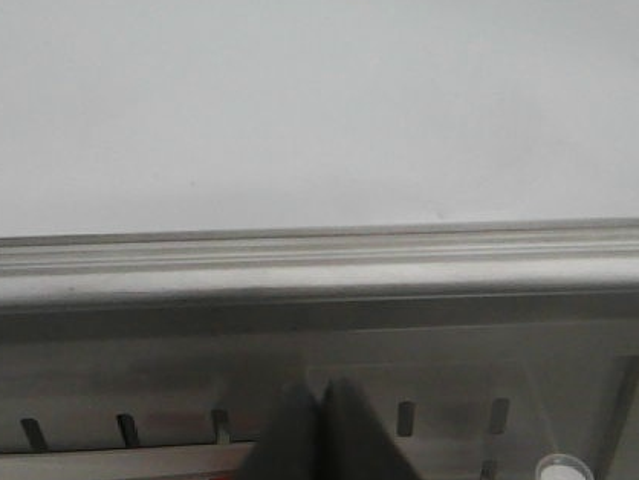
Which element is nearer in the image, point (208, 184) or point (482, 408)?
point (208, 184)

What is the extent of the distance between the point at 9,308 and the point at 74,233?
0.090 feet

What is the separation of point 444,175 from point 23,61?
126 mm

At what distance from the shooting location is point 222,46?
0.716 ft

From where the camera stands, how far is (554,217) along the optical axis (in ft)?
0.696

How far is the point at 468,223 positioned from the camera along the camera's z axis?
0.699 ft

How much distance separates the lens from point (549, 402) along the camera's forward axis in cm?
31.0

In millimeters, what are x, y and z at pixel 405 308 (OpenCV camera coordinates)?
(25, 20, 220)

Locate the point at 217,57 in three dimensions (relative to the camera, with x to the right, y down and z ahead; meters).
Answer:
(-0.030, -0.053, 0.218)

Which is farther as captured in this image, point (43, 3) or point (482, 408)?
point (482, 408)

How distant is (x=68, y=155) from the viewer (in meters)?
0.216

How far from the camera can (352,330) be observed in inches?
9.51

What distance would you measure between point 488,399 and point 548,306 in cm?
10.2

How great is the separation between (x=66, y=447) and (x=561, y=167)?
0.797 feet

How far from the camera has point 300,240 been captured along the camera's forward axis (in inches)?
8.43

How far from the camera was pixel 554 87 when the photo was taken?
8.51 inches

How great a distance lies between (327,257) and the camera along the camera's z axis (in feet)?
0.699

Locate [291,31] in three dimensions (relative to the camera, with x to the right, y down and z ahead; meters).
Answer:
(-0.008, -0.061, 0.218)

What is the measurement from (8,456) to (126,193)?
175mm

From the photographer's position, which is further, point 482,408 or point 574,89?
point 482,408
